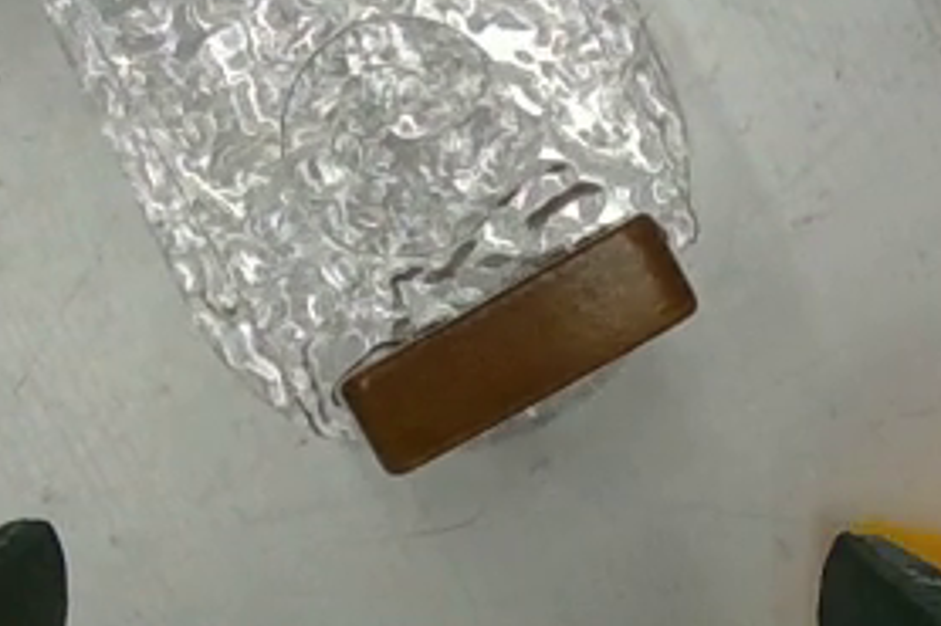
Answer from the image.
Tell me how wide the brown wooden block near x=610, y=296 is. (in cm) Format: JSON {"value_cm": 1.8}
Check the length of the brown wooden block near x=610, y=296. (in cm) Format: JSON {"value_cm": 5.8}
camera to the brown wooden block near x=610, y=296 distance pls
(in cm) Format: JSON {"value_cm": 21.6}
